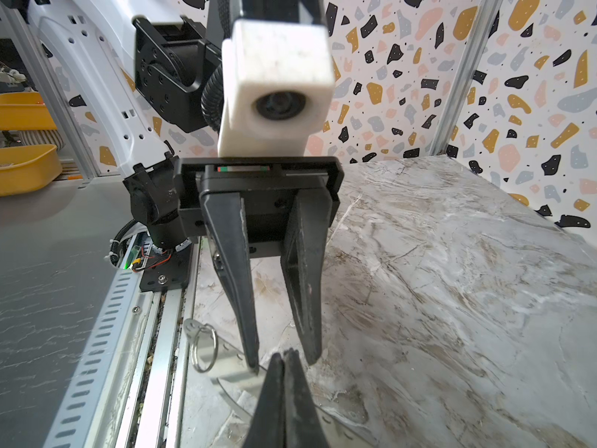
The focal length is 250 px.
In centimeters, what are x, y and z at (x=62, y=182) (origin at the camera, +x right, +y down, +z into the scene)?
(-59.5, -9.7, 59.5)

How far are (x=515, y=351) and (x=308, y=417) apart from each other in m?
0.392

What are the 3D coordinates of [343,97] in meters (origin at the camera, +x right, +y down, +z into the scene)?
(0.119, -0.324, 0.694)

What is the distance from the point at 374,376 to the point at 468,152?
0.703 meters

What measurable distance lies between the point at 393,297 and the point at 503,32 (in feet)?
2.221

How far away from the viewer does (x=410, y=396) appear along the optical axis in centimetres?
28.5

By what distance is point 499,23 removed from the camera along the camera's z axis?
632mm

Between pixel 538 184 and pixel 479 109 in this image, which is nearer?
pixel 538 184

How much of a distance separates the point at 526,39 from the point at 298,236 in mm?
777

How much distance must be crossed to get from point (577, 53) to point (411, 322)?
1.942 feet

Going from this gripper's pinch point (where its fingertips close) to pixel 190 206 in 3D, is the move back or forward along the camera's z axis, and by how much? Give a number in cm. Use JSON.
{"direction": "forward", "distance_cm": 5.8}

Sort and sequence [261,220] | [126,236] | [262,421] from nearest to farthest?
[262,421]
[261,220]
[126,236]

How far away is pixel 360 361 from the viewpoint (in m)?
0.311

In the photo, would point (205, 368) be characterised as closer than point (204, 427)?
No

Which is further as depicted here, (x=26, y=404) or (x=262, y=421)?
(x=26, y=404)

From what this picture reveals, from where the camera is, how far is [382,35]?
0.634m

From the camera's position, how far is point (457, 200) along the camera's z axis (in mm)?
599

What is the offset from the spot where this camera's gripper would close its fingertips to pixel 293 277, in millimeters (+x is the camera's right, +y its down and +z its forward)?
(1, -18, 66)

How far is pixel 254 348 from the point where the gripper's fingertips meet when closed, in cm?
2.1

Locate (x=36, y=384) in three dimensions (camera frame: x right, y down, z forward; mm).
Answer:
(-299, 170, 269)

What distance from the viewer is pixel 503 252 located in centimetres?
47.0

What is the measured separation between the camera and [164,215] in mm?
382

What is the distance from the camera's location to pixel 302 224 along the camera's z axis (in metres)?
0.133

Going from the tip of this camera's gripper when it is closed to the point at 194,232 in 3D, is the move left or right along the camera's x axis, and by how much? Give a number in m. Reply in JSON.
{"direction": "left", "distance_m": 0.066}

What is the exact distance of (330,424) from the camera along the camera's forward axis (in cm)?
26.1

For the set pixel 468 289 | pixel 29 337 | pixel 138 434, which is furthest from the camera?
pixel 468 289

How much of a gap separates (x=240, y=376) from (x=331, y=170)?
0.252 meters
